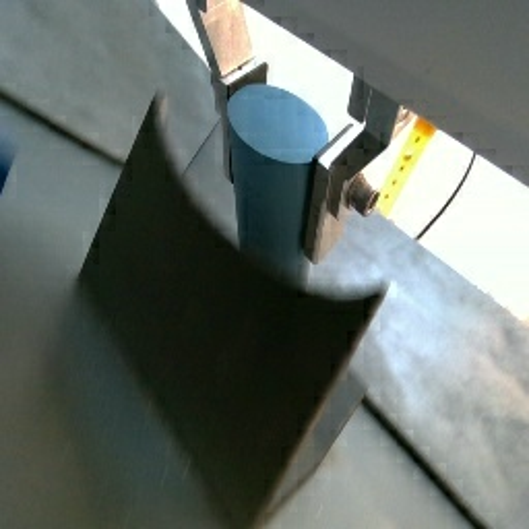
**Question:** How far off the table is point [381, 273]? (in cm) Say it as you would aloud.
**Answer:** nine centimetres

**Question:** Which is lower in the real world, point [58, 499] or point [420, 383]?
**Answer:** point [58, 499]

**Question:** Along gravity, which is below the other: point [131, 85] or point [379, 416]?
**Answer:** point [379, 416]

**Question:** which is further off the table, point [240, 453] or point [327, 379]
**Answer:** point [327, 379]

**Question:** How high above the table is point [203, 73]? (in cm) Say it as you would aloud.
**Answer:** fourteen centimetres

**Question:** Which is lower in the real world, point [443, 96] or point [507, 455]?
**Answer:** point [507, 455]

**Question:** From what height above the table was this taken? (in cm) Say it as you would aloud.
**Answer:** seven centimetres

